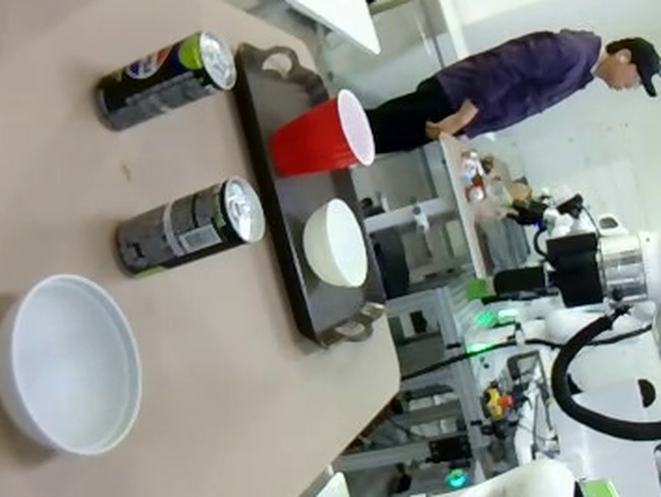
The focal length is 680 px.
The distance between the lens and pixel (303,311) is 0.954 metres.
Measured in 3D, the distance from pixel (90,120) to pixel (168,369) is 0.255 metres.
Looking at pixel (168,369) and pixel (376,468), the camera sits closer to pixel (168,369).
